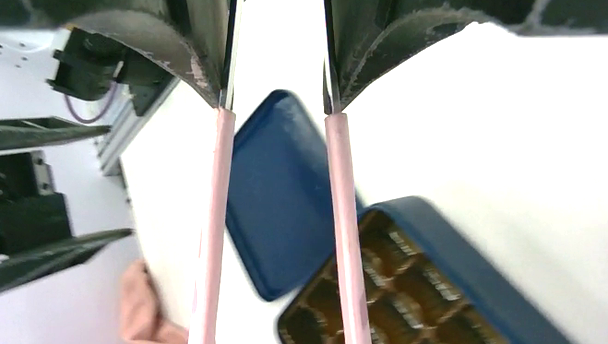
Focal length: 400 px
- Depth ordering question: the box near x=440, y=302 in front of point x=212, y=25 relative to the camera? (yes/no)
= No
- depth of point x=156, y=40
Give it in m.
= 0.075
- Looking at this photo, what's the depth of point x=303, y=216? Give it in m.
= 0.424
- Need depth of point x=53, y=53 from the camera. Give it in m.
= 0.463
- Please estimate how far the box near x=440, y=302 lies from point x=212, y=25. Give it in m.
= 0.275
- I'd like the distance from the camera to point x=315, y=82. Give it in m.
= 0.404
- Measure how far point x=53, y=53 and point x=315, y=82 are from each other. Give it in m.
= 0.328
